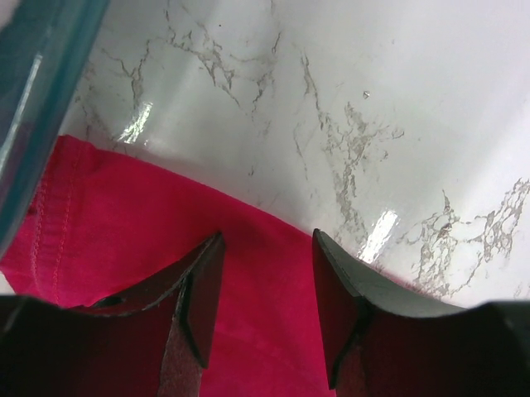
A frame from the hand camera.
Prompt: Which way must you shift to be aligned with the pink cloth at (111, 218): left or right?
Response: Easy: left.

